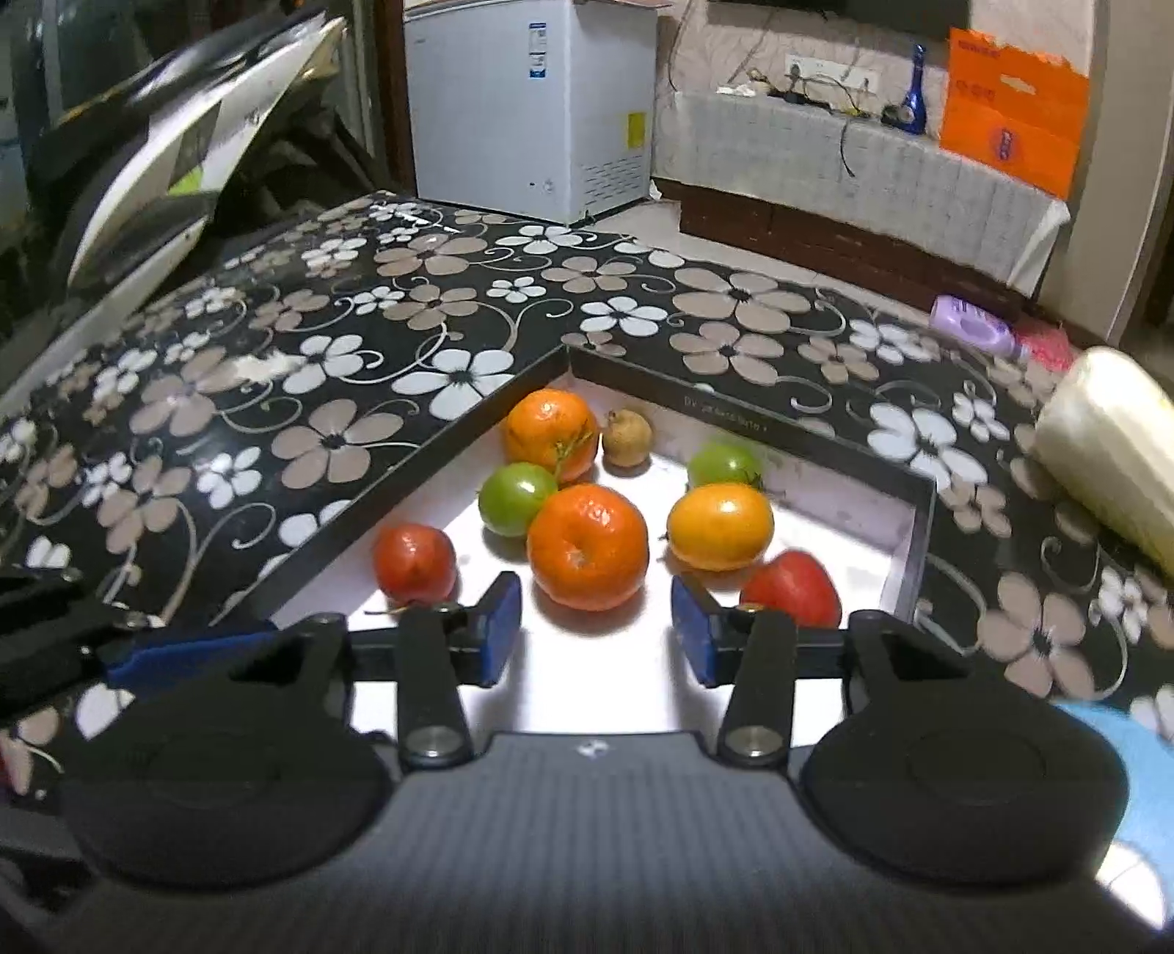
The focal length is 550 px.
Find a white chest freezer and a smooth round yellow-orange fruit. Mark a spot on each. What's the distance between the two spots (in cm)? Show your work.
White chest freezer: pixel (532, 97), depth ~ 148.9 cm
Smooth round yellow-orange fruit: pixel (723, 525), depth ~ 18.3 cm
Offset in the image plane ~ 119.5 cm
Depth offset = 148.9 - 18.3 = 130.6 cm
Distance = sqrt(offset in the image plane**2 + depth offset**2) = sqrt(119.5**2 + 130.6**2) = 177.0 cm
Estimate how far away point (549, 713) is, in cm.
15.9
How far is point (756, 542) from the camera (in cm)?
18.3
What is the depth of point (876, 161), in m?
1.222
